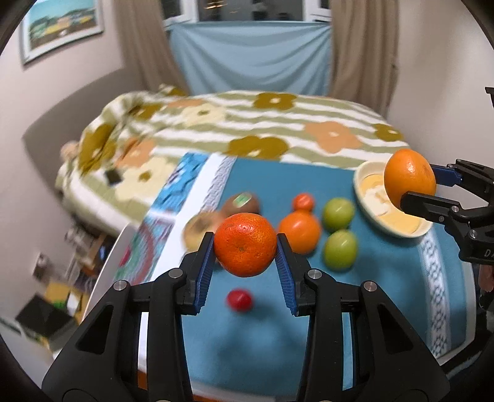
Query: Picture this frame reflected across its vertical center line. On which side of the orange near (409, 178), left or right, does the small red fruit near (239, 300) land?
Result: right
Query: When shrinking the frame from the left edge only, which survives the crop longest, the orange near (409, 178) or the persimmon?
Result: the orange
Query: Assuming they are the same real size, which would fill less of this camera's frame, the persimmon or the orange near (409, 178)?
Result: the persimmon
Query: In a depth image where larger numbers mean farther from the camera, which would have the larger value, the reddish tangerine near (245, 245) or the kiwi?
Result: the kiwi
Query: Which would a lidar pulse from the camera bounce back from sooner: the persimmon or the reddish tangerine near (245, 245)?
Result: the reddish tangerine
